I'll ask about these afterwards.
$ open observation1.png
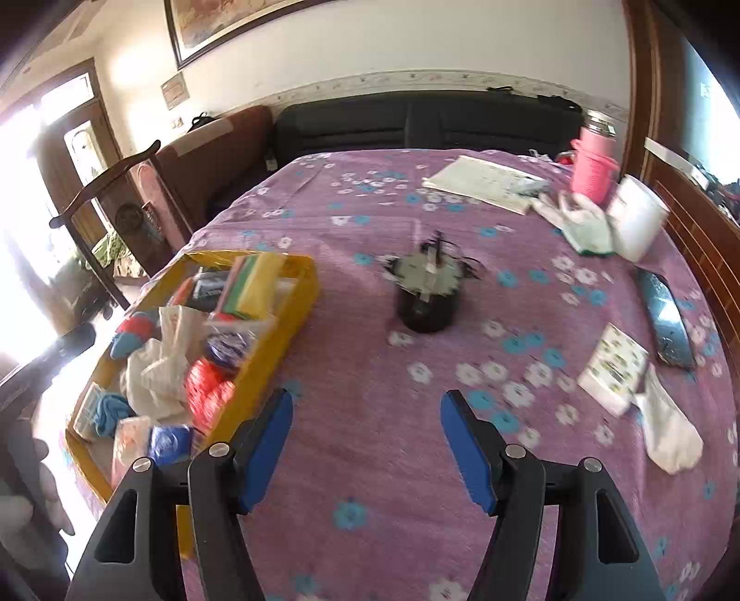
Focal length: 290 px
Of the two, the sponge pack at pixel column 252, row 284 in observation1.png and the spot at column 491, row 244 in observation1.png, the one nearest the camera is the sponge pack at pixel column 252, row 284 in observation1.png.
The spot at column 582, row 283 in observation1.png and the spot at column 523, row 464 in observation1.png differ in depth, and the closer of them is the spot at column 523, row 464 in observation1.png.
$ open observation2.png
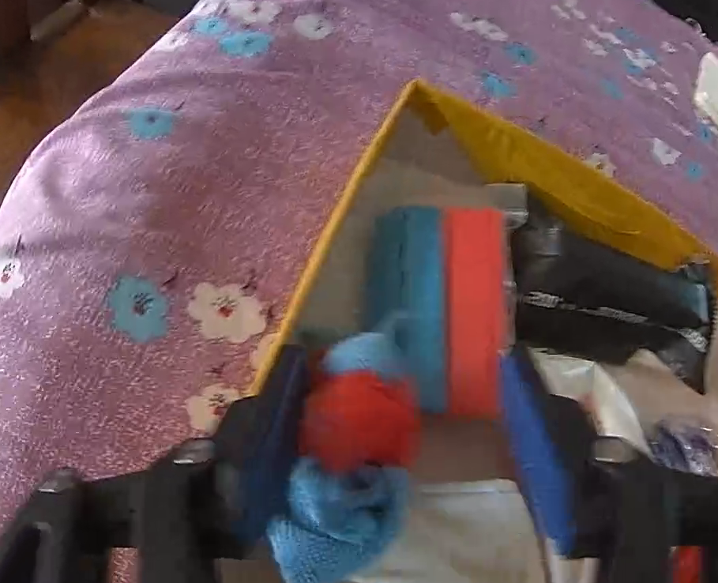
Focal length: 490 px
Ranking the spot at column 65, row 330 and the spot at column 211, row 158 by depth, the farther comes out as the spot at column 211, row 158.
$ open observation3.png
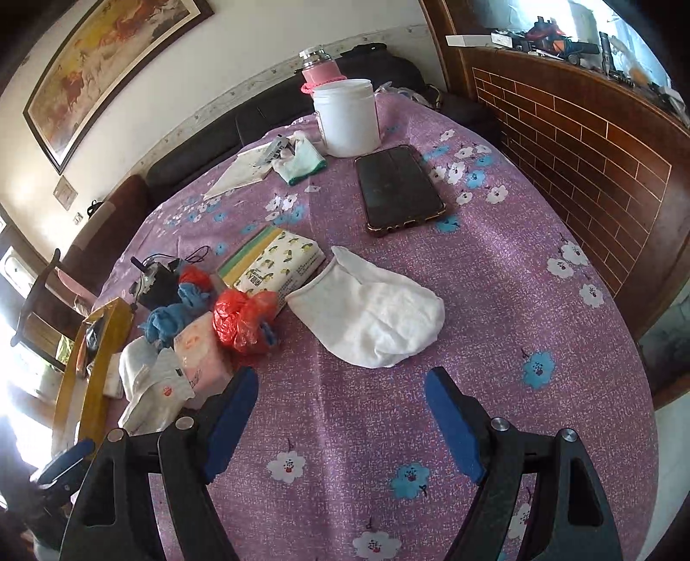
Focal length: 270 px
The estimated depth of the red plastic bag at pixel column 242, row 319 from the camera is 18.5 cm.
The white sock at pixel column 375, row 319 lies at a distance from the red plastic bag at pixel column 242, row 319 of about 9.7 cm.
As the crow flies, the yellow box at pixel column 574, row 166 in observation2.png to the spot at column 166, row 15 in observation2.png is 65.2 cm.
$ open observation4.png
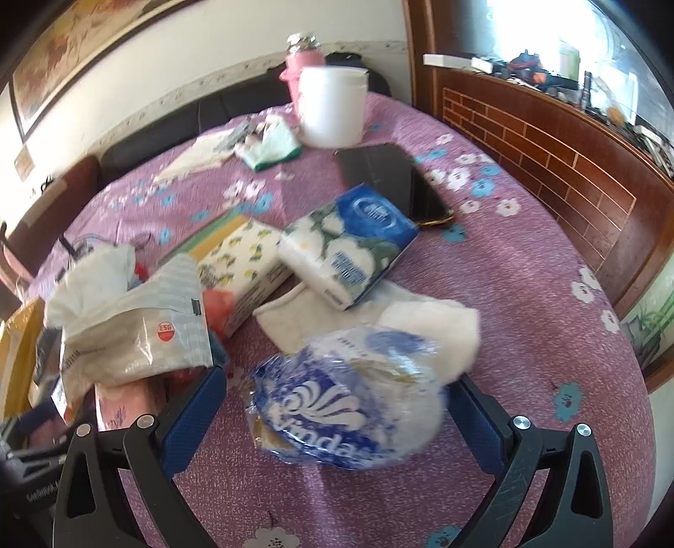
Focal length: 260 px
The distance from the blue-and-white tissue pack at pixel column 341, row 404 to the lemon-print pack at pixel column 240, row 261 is 10.7 cm.
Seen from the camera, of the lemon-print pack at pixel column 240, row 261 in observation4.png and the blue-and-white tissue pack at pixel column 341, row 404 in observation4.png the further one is the lemon-print pack.
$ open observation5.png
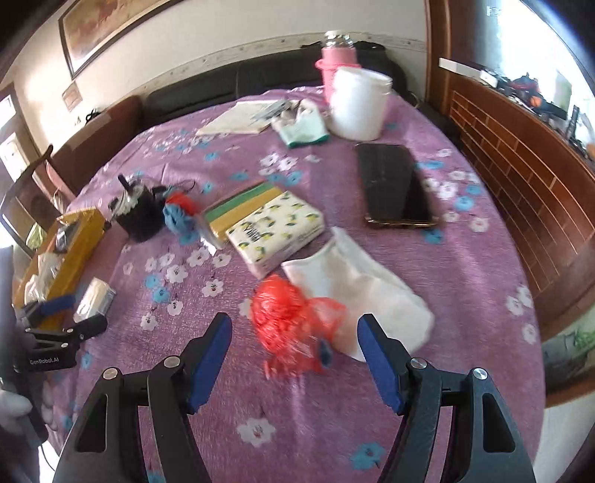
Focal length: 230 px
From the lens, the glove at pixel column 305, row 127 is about 29.9 cm away.
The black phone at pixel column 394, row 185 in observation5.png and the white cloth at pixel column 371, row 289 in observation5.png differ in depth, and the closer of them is the white cloth.
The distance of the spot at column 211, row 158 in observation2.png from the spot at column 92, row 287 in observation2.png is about 7.0 cm.
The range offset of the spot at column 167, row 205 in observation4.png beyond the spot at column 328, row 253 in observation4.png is 15.6 cm.
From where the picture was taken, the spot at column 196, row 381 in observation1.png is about 20.6 cm away.
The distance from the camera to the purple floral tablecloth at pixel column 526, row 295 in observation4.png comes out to 12.9 cm.
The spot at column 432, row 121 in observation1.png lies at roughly 112.5 cm from the camera.
